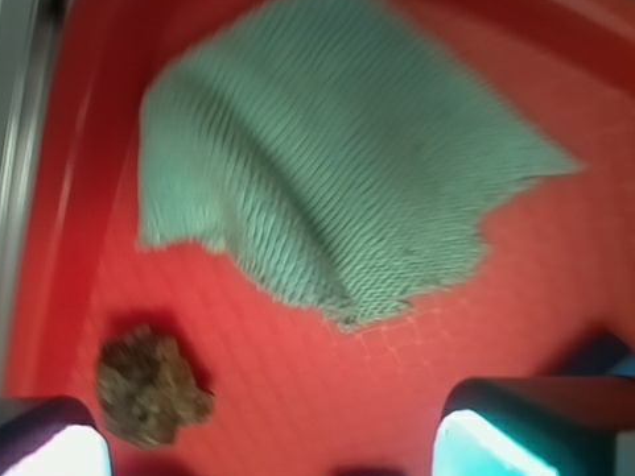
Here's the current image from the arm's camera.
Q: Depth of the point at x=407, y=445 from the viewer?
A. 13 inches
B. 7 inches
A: B.
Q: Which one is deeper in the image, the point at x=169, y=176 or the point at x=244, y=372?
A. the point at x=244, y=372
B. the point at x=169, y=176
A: A.
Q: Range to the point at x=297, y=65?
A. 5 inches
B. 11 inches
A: A.
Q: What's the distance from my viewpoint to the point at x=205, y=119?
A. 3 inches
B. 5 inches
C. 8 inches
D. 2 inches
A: B.
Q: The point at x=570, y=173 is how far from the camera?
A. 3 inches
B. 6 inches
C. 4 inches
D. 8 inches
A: B.
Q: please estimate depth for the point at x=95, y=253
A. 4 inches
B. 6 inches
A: B.
